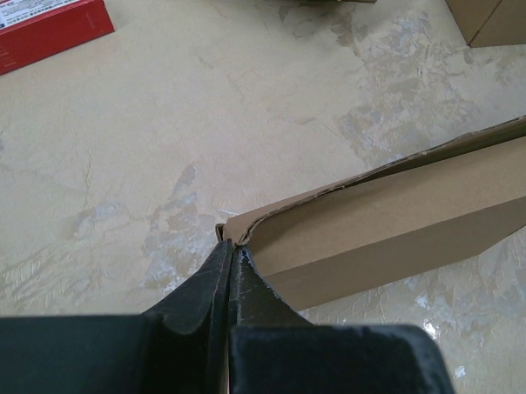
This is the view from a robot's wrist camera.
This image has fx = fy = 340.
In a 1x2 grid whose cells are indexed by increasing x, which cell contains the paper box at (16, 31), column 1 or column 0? column 0
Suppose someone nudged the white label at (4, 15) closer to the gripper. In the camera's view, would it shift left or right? right
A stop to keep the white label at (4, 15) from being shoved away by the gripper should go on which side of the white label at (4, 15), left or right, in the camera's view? left
